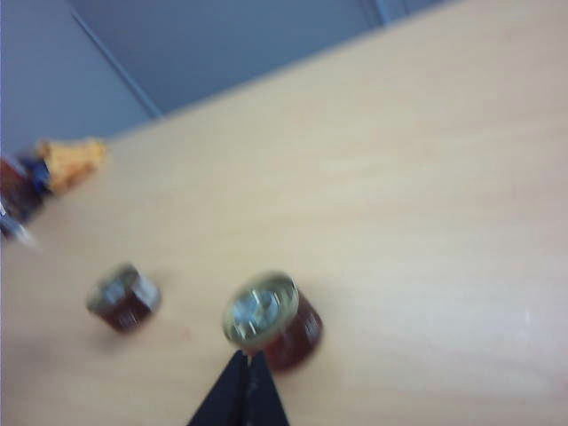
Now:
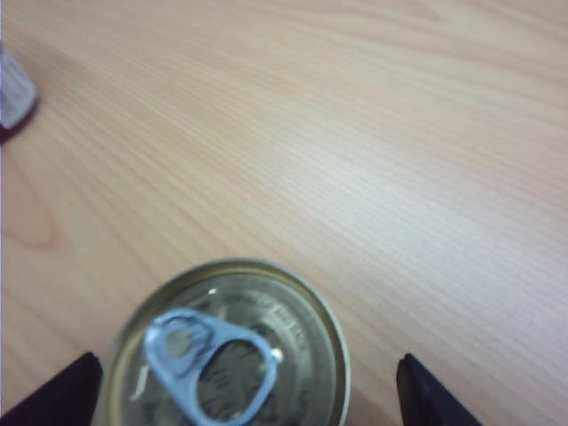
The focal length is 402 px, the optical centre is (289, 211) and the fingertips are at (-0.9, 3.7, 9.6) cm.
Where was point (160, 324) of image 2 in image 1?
[236, 303]
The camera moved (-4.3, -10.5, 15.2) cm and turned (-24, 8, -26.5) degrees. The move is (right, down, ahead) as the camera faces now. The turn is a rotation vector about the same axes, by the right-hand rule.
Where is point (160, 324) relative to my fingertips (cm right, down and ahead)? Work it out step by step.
Same point in image 1: (236, 303)
Lens distortion: small
Without the rotation = (236, 303) rotated by (24, -8, 26.5) degrees = (180, 90)
Disparity in y = 90 − 324 = -234 px
Pixels from centre = 90 − 211 = -121 px
Depth = (focal length × move down − pixels from centre × move ahead) / disparity = (402 × (-10.5) − (-121) × 15.2) / (-234) = (-4221 − (-1839.2)) / (-234) = -2381.8 / (-234) = 10.2 cm
Right of the camera = (x − centre x) × depth / focal length = (160 − 289) × 10.2 / 402 = -3.3 cm
Down from the camera = (y − centre y) × depth / focal length = (324 − 211) × 10.2 / 402 = 2.9 cm
Offset = (right, down, depth) − fingertips = (-3.3, 2.9, 10.2) − (-0.9, 3.7, 9.6) = (-2.4, -0.8, 0.6) cm
Between the fingers? maybe
